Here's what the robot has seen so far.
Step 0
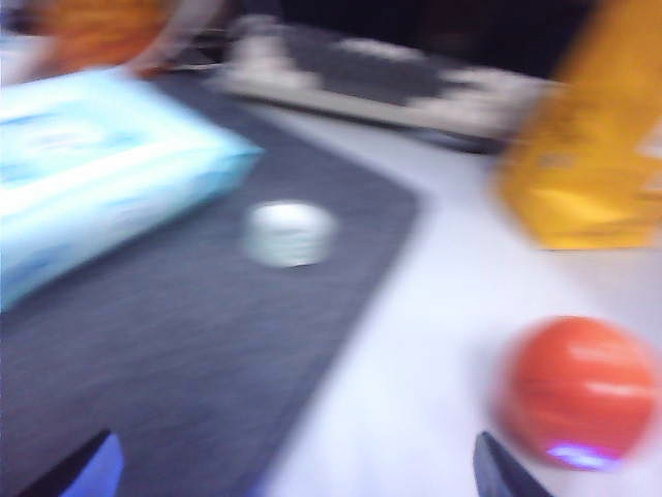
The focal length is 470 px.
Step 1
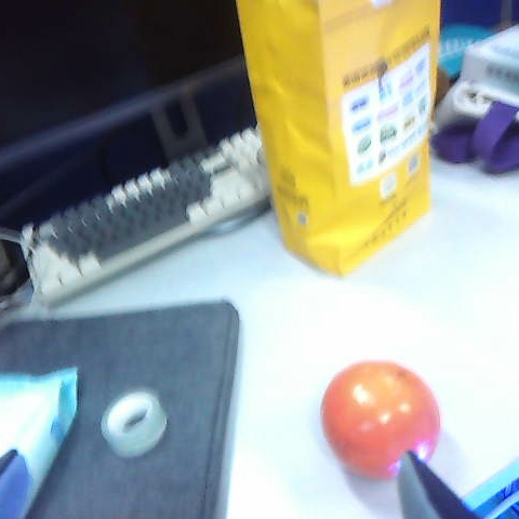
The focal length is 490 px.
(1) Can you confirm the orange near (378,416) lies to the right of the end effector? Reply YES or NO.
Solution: YES
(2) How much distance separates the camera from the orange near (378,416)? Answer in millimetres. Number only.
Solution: 299
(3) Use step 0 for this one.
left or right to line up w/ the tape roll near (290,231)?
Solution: left
